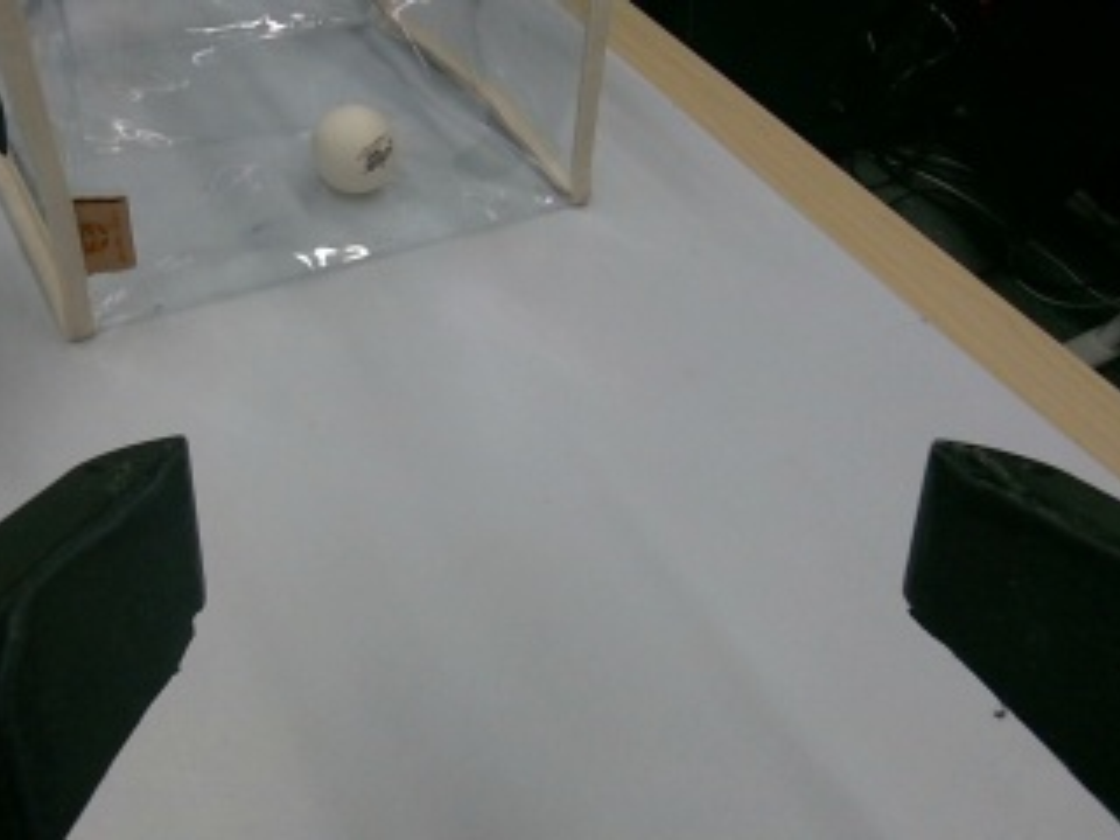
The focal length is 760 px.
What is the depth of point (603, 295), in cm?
35.1
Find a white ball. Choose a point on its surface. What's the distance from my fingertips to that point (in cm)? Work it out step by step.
Where the fingertips would meet: at (548, 463), depth ≈ 11.2 cm
White ball: at (351, 145), depth ≈ 36.0 cm
Forward = object depth − fingertip depth = 36.0 − 11.2 = 24.8 cm
Right of the fingertips ≈ -7.4 cm
Down from the fingertips ≈ -13.6 cm
Distance = √(forward² + right² + down²) = √(24.8² + (-7.4)² + (-13.6)²) = 29.2 cm
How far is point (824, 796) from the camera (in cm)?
22.8
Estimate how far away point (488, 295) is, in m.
0.339
